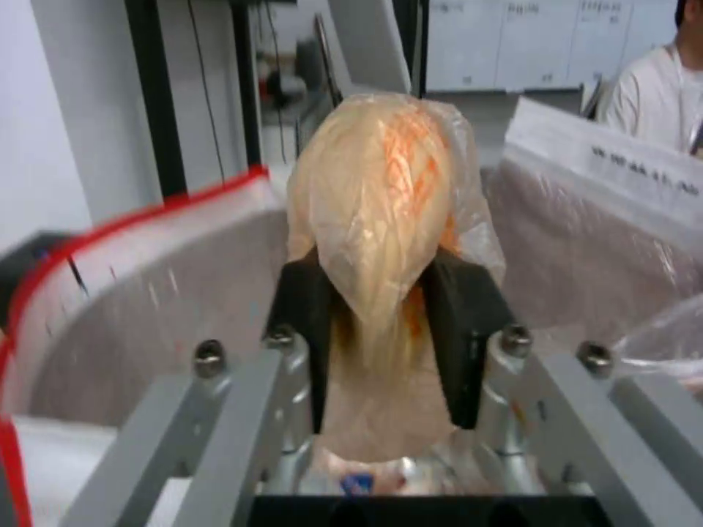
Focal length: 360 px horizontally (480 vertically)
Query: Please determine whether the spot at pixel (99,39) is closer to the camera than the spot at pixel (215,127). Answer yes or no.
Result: yes
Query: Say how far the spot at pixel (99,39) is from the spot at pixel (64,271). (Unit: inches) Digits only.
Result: 25.1
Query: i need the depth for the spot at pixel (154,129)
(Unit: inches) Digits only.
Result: 28.9
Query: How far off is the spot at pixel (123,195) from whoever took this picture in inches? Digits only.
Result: 30.3
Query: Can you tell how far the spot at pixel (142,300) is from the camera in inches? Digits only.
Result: 9.7
